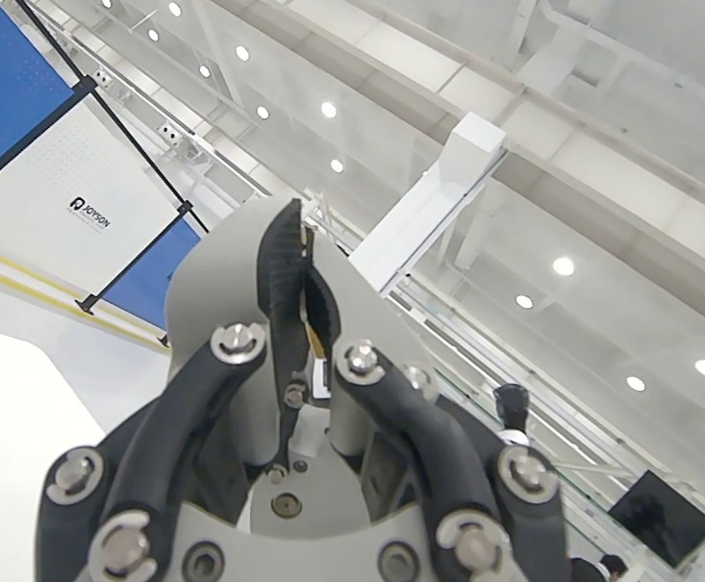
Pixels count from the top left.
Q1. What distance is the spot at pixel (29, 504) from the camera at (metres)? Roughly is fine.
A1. I'd estimate 0.4 meters.

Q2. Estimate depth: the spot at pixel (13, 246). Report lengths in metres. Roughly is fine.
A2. Looks like 2.6 meters.

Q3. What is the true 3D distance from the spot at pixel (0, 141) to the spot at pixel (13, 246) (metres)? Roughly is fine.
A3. My estimate is 0.7 meters.

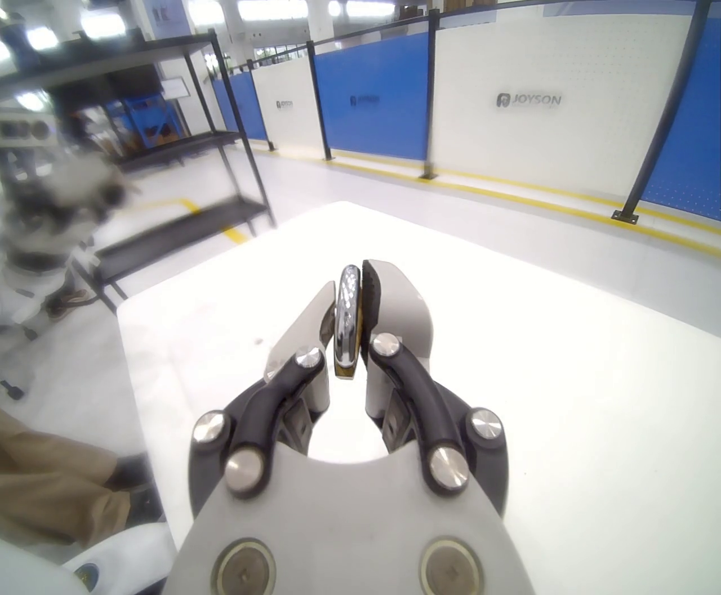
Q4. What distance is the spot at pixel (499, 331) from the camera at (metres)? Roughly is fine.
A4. I'd estimate 0.4 meters.

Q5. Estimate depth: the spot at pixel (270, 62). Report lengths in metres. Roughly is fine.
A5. Looks like 3.0 meters.

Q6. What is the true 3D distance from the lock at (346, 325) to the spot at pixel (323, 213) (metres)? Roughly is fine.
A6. My estimate is 0.7 meters.

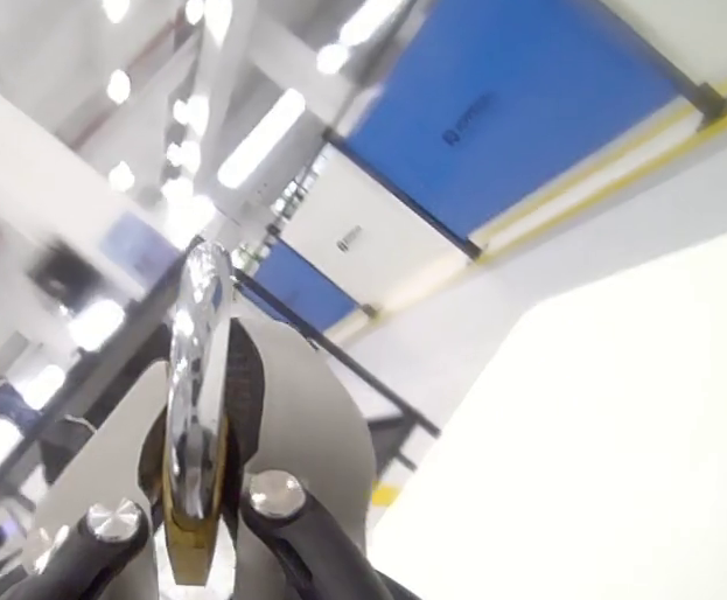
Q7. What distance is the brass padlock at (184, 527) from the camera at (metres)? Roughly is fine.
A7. I'd estimate 0.1 meters.

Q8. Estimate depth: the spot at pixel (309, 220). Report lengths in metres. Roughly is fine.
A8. Looks like 3.7 meters.

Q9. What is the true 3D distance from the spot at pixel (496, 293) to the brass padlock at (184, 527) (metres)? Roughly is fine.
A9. My estimate is 2.9 meters.

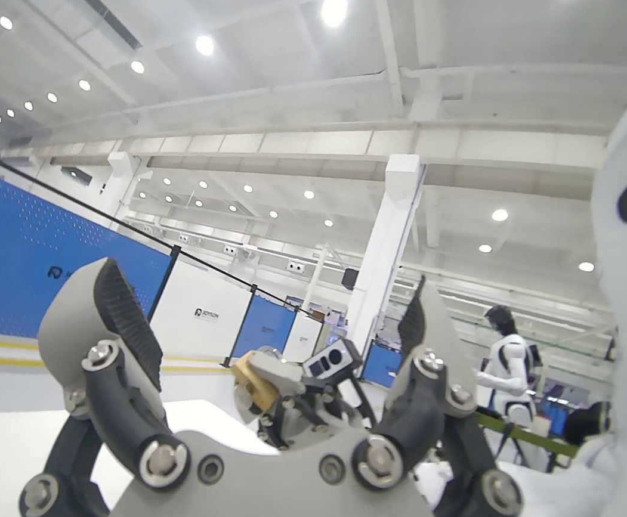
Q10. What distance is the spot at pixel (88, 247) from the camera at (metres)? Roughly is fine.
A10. I'd estimate 1.9 meters.

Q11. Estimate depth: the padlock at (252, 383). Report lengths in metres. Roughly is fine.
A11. Looks like 0.2 meters.

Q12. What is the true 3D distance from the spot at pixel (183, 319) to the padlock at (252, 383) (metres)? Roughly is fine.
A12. My estimate is 3.0 meters.

